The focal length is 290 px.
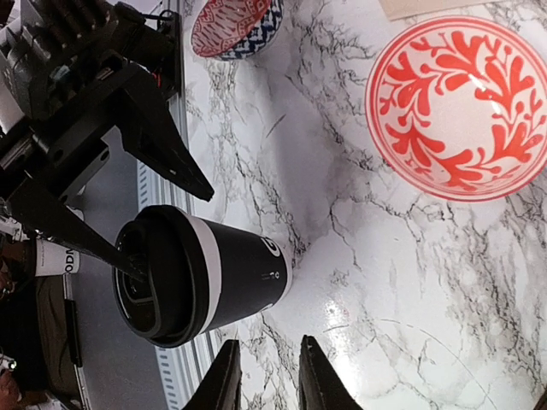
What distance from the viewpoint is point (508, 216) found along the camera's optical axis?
0.148m

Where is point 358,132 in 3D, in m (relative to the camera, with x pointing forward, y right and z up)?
(0.222, 0.073, 0.056)

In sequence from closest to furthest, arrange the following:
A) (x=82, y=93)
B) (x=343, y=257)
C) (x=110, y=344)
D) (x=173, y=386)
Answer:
(x=82, y=93)
(x=343, y=257)
(x=173, y=386)
(x=110, y=344)

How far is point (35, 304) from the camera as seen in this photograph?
2.464 ft

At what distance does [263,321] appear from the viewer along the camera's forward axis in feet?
0.817

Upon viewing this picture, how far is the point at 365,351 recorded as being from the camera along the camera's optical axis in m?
0.192

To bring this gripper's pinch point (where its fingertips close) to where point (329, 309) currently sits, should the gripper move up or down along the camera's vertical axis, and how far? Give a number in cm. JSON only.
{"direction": "down", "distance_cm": 3.1}

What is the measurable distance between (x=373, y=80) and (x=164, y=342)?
0.196m

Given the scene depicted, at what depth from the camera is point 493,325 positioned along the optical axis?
14.2 centimetres

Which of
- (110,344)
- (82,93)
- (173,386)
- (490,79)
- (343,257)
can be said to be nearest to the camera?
(82,93)

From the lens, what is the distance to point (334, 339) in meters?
0.208

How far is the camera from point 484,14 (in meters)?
0.162

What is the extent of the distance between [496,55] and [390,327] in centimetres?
19.6

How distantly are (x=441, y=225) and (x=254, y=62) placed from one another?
25.3 cm

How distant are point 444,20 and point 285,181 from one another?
0.180m

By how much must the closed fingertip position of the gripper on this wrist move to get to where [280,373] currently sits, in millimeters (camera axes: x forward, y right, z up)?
(136, 12, -99)

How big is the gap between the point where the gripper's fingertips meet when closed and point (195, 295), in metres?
0.061

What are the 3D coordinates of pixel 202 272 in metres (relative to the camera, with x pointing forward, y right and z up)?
(0.148, -0.033, -0.036)

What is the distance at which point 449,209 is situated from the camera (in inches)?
6.86

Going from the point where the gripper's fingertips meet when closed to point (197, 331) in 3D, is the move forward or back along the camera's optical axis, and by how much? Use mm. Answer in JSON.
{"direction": "forward", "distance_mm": 55}

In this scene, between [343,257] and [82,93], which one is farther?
[343,257]

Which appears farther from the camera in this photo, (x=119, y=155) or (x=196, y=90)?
(x=119, y=155)

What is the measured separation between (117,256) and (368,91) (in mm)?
164

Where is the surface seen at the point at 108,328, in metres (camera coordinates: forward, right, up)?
(0.430, -0.273, -0.218)

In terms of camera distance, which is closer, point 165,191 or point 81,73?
point 81,73

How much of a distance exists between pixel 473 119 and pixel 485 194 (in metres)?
0.072

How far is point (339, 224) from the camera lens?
222 millimetres
